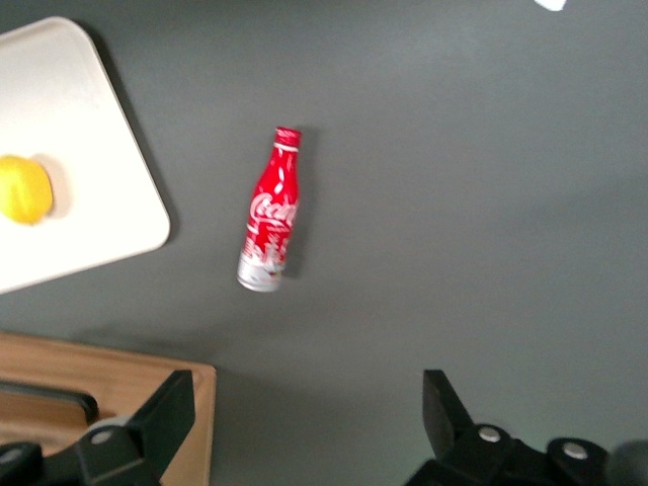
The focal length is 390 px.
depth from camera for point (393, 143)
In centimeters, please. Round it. 44 centimeters.
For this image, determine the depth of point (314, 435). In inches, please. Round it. Close to 23 inches.
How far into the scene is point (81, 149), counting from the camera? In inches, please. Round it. Close to 18 inches.
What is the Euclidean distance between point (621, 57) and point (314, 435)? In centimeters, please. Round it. My estimate is 61 centimeters.
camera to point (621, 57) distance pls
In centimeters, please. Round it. Estimated at 41 centimeters.
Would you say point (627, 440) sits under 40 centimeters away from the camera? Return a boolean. False
